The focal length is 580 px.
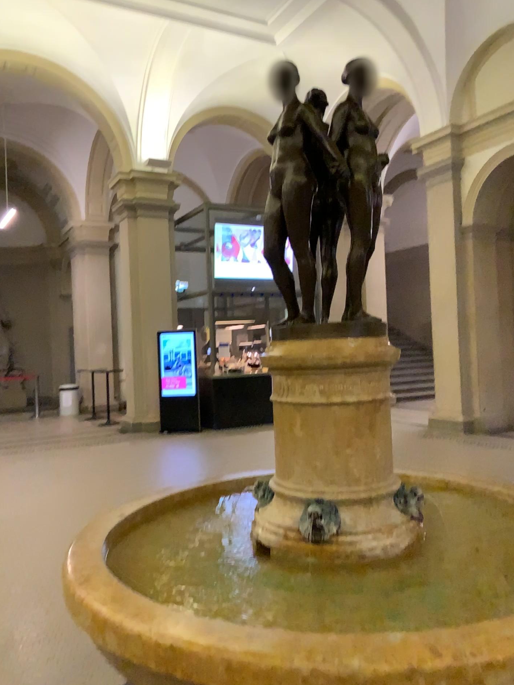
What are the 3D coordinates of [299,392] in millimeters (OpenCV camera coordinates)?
(152, 177, 2062)

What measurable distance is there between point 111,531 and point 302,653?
3.97 feet

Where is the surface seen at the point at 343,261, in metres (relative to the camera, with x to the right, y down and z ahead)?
(0.32, -0.30, 2.14)

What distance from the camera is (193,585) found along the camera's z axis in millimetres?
2015

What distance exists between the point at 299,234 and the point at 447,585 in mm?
1300

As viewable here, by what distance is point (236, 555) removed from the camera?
219cm

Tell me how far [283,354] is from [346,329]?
0.78 ft

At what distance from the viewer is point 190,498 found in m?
2.83

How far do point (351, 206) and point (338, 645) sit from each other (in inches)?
55.7

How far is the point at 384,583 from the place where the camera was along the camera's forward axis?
6.44ft

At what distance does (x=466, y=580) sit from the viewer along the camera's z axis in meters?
1.96

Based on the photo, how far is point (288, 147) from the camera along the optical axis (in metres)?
2.18

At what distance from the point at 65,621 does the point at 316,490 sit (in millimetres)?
2067

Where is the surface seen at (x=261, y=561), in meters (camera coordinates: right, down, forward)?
(0.02, 0.79, 2.12)

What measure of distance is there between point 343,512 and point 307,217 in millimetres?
1038

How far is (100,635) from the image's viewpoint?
5.11 ft

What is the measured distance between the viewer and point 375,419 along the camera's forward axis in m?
2.07

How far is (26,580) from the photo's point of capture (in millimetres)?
3803
